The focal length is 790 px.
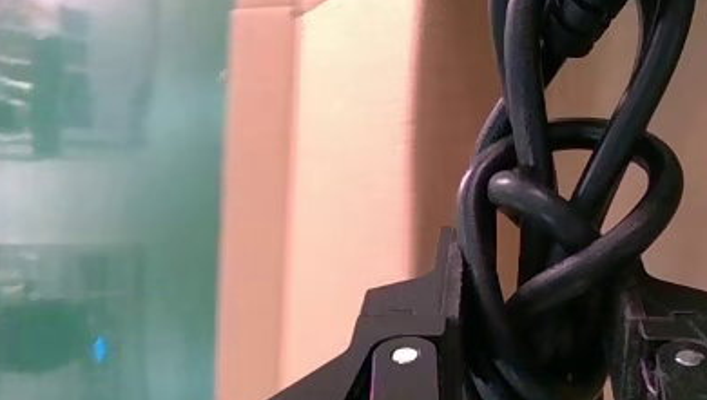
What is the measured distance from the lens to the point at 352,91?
14.22 inches

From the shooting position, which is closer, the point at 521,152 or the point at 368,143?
the point at 521,152

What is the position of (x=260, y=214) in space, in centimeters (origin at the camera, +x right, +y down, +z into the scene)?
(-4.6, 0.8, 42.5)

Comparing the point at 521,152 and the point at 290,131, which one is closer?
the point at 521,152

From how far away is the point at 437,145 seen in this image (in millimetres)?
258

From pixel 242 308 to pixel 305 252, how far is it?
6.1cm

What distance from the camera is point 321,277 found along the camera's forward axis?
381 mm

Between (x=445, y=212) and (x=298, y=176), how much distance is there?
15.6cm

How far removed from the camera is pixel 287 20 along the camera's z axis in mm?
414

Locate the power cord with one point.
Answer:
(559, 261)

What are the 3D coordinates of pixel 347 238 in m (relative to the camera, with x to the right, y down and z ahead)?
(-0.002, 0.017, 0.361)

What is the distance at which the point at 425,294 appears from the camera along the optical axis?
142mm

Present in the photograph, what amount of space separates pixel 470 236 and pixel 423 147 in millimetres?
112

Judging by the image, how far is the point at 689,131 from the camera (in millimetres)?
233

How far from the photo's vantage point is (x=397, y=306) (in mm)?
138

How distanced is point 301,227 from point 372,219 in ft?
0.219

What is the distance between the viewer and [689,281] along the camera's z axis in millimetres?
231
